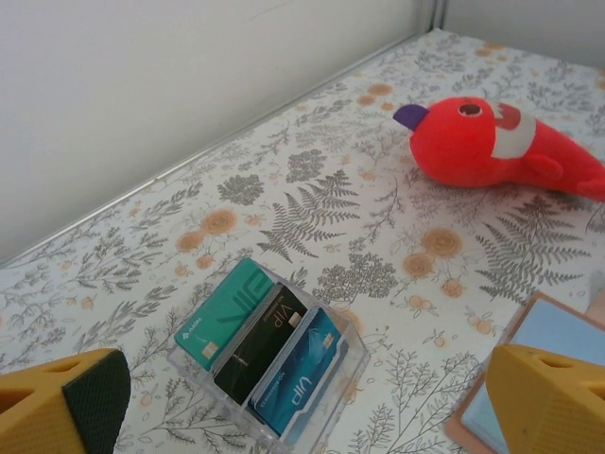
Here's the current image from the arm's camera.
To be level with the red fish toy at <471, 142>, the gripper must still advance 30.2cm.
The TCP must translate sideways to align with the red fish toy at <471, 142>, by 16.7cm to the right.
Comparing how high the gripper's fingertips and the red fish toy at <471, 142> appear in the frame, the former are lower.
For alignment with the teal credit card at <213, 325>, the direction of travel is left.
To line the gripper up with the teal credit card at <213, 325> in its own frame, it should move 6.9cm to the left and 11.7cm down.
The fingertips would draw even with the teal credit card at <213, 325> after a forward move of 15.3cm.
